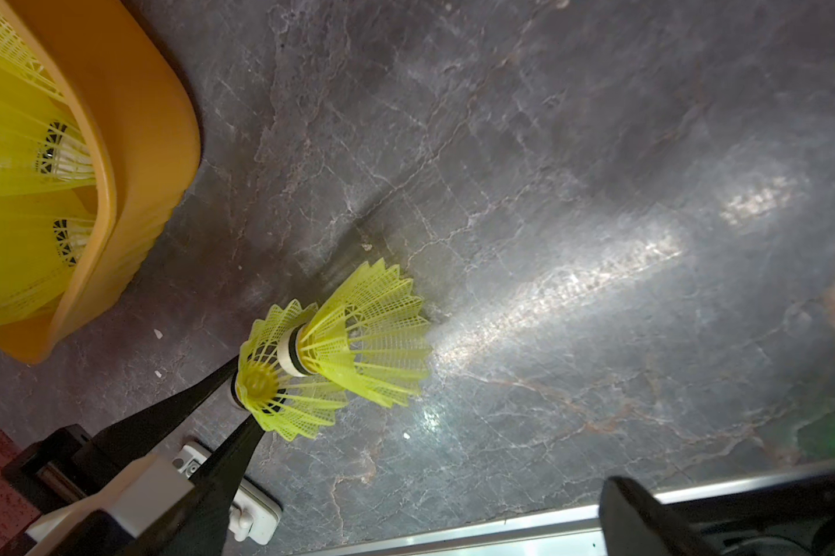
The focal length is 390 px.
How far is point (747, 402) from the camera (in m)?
0.170
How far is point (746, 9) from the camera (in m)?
0.120
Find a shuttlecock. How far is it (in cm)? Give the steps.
Position in the image: (292, 406)
Opposite edges: (265, 319), (303, 436)
Span in pixels = sqrt((303 - 265)**2 + (436 - 319)**2) = 123 px
Physical span ~ 6.2 cm
Distance = focal length * physical span / span in pixels = 390 * 6.2 / 123 = 19.7 cm
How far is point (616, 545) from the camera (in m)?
0.088
